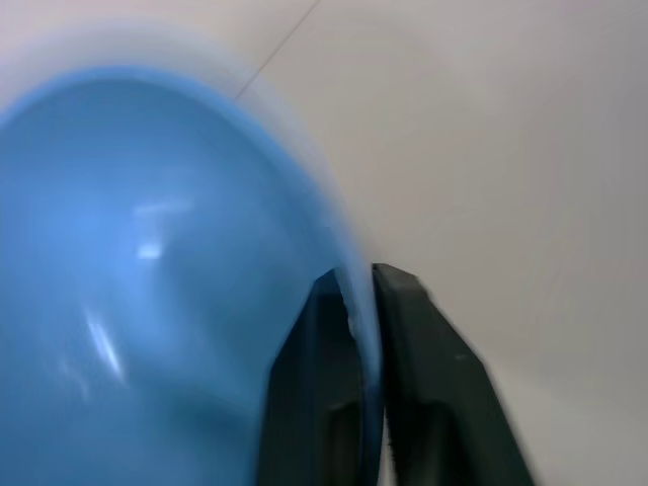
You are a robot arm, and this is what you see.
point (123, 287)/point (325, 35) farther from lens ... point (325, 35)
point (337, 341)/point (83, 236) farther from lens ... point (83, 236)
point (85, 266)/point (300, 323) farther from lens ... point (85, 266)
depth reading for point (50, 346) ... 12.9 cm
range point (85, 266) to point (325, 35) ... 13.6 cm
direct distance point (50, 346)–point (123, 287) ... 3.0 cm
